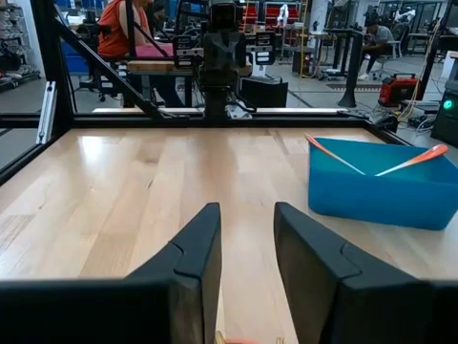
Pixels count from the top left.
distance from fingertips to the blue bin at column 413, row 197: 346mm.
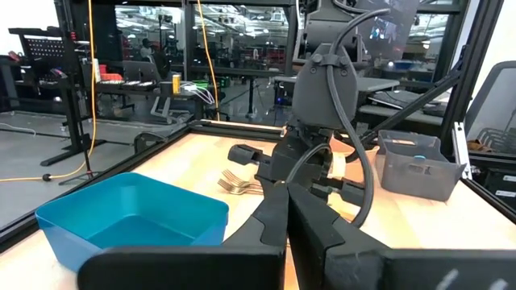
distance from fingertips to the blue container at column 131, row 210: 356mm.
